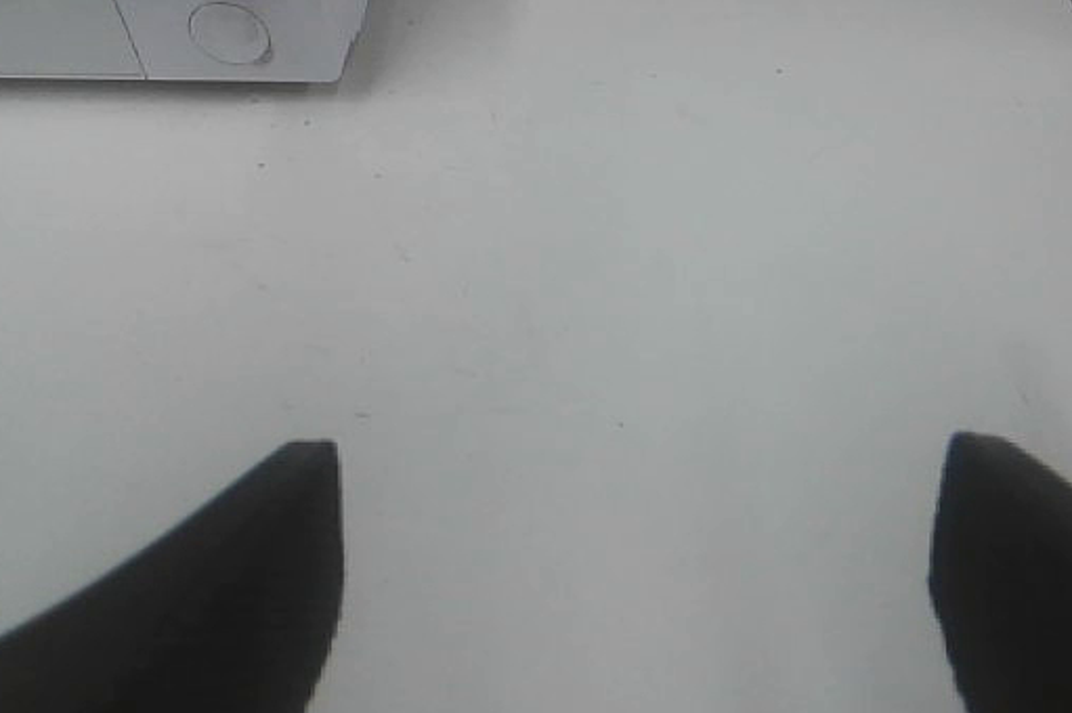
The round button at (x=227, y=30) measures 3.6 centimeters across.
